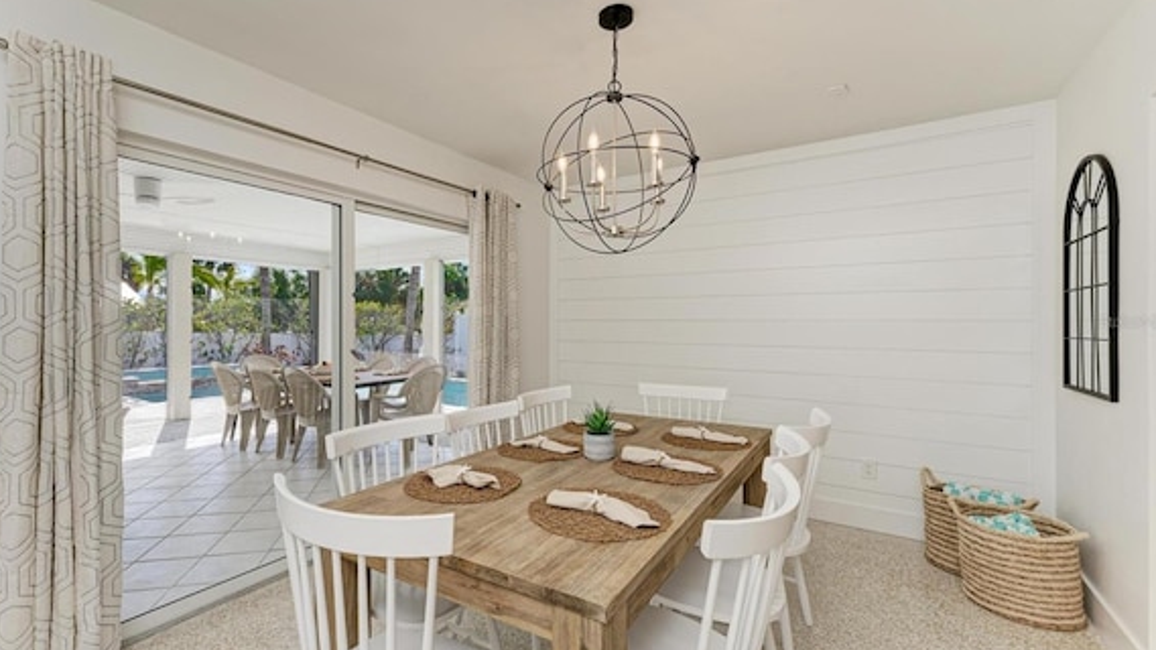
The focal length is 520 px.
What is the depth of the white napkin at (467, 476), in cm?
177.2
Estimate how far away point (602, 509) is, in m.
1.502
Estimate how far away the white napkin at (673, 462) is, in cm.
200.6
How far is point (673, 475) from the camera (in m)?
1.892
